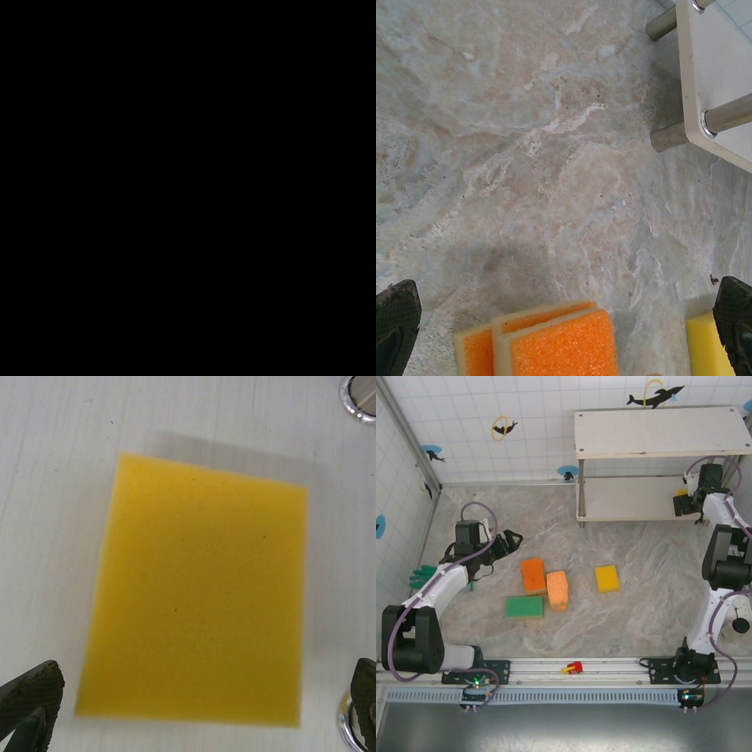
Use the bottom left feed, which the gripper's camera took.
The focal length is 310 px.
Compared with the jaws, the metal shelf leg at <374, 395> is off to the right.
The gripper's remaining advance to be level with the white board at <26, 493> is 5.1 cm.
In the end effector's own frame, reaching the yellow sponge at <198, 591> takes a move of 0.3 cm left, 2.0 cm up and 1.7 cm forward.
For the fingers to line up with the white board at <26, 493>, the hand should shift 7.3 cm left.
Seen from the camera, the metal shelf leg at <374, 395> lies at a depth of 15.0 cm.
